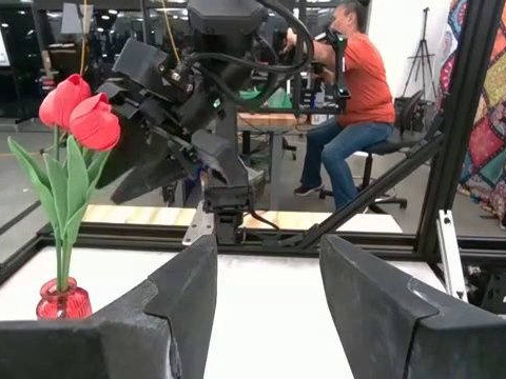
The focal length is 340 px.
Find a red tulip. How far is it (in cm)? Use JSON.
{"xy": [71, 93], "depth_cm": 28.8}
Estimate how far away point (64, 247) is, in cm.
33.6
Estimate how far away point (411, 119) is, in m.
3.59
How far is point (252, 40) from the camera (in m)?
0.31
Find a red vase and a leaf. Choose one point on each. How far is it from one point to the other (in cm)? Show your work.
Red vase: at (66, 304), depth: about 34.8 cm
Leaf: at (55, 170), depth: about 30.5 cm
Gap across the image: about 13.6 cm
Depth gap = 34.8 - 30.5 = 4.3 cm
Straight-line distance = sqrt(gap across the image^2 + depth gap^2) = sqrt(13.6^2 + 4.3^2) = 14.3 cm
